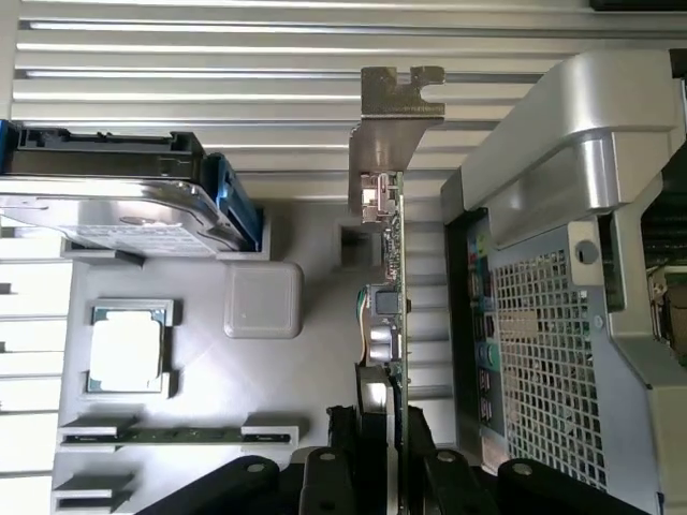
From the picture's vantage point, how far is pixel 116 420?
0.888 feet

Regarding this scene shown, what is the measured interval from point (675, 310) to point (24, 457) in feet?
1.500

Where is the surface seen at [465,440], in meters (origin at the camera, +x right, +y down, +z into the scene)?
(0.081, 0.118, 0.278)

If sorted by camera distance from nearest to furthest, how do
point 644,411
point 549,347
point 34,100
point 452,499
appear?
point 452,499
point 644,411
point 549,347
point 34,100

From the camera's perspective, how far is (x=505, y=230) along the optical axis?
236 mm

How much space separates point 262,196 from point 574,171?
212 mm

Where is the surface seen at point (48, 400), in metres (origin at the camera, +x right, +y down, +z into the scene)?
(-0.200, 0.094, 0.285)

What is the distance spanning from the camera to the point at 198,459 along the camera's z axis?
27.8 cm

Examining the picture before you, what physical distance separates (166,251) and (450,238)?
19.0 centimetres

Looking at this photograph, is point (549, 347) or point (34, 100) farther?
point (34, 100)

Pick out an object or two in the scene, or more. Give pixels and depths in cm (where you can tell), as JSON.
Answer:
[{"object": "case", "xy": [549, 323], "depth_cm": 19.2}, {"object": "metal bracket", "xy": [395, 118]}, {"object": "gpu", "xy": [394, 279]}, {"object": "grey tray", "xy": [301, 377], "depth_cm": 29.0}]

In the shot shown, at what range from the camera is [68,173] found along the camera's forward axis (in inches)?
5.90

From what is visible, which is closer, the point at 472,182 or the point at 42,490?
the point at 472,182

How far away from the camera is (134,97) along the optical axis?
1.042 feet

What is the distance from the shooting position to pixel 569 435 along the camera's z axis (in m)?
0.178

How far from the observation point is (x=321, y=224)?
307mm

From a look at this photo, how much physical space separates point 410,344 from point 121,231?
19.9 cm

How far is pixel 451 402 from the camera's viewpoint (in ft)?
0.969
